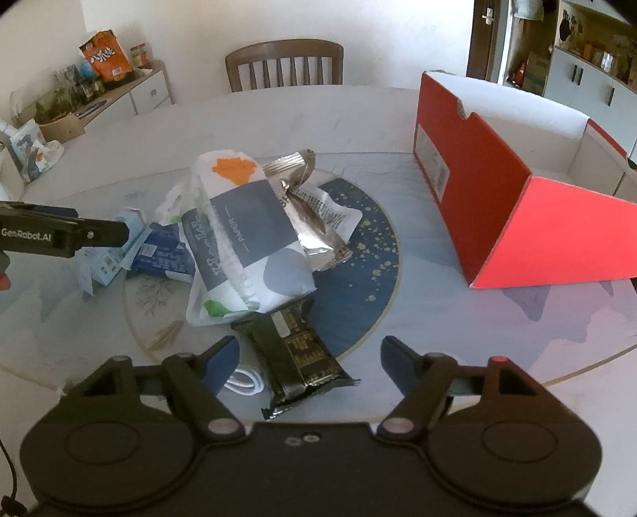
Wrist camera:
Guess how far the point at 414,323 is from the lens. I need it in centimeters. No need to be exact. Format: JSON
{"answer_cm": 20}
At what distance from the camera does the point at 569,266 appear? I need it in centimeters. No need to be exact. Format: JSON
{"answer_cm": 18}
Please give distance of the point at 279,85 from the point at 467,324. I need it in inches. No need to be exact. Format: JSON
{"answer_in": 46}
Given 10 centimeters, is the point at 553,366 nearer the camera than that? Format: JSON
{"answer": false}
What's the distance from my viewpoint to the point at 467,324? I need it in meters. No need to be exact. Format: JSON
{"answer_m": 0.19}
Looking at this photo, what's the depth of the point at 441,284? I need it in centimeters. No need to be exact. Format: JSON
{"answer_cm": 21}
